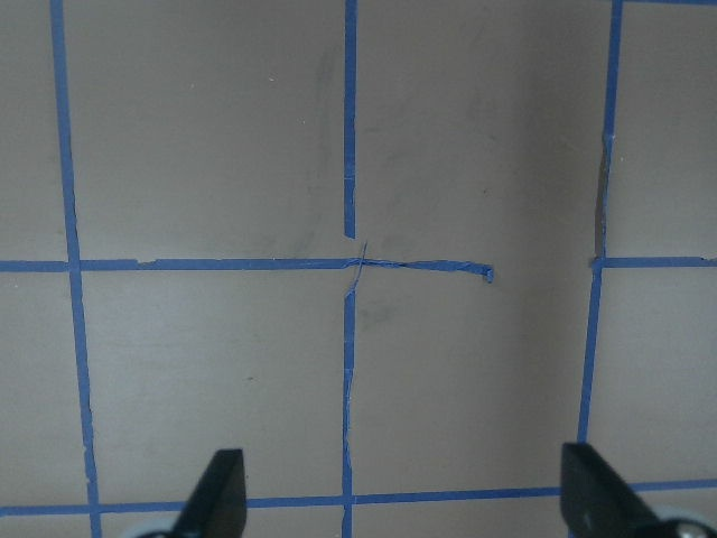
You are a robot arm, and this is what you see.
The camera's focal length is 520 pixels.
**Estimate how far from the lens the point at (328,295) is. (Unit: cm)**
That's 48.2 centimeters.

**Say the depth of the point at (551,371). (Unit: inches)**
The depth is 20.2 inches.

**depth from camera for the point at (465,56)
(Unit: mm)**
About 454 millimeters from the camera.

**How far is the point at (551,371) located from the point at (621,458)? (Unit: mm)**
approx 127 millimeters

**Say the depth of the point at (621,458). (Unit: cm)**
About 53.5 centimeters from the camera.

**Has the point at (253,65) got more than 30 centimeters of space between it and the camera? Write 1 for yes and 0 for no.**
1

